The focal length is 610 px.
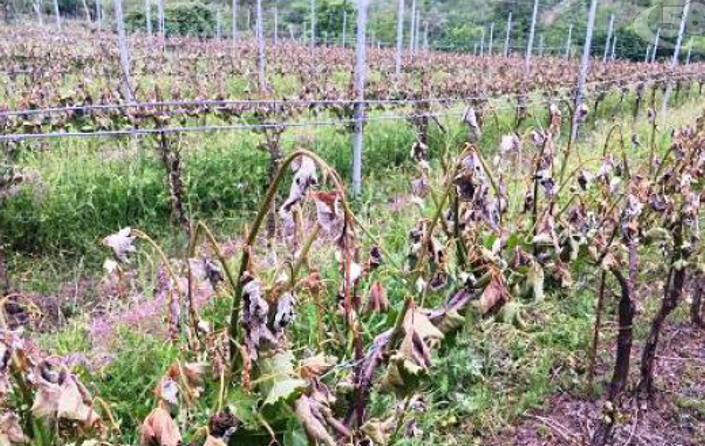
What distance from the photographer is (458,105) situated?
9.69 meters

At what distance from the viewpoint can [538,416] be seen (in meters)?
2.76

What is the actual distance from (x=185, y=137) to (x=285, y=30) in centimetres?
2979

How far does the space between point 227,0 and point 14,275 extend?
97.0 ft

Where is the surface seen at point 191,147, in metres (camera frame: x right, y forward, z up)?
(-1.62, 6.11, 0.76)

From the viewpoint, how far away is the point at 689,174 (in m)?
2.83

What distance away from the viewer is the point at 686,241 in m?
2.63

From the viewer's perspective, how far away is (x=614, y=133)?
353 inches

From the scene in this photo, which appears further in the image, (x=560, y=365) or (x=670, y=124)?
(x=670, y=124)

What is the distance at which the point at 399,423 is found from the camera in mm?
1472

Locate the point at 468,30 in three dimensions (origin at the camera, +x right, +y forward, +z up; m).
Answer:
(6.18, 33.48, 10.29)

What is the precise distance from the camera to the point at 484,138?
8.57 meters

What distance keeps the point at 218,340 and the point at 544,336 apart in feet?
9.03

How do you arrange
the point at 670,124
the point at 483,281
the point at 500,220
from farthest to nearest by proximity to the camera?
the point at 670,124 > the point at 500,220 > the point at 483,281

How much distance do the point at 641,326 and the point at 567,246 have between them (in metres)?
2.20

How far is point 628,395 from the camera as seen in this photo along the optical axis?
285 cm

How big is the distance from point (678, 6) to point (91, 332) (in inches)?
810

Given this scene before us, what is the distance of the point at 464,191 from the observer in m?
1.31

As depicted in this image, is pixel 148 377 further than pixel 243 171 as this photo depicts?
No

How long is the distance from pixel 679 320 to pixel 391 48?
26962 millimetres

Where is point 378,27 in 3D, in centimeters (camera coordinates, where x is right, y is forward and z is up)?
(136, 3255, 1022)

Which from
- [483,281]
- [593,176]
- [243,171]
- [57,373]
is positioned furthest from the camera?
[243,171]

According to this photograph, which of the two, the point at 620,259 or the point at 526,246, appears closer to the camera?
the point at 526,246
